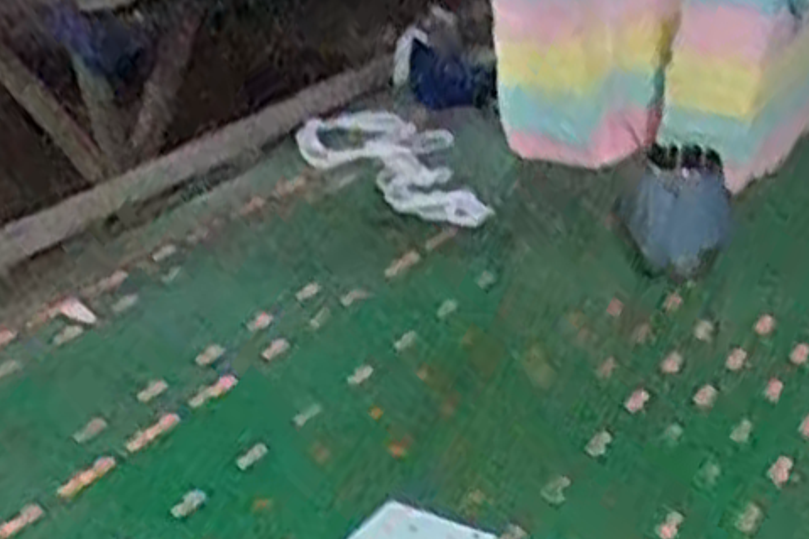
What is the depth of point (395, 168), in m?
1.524
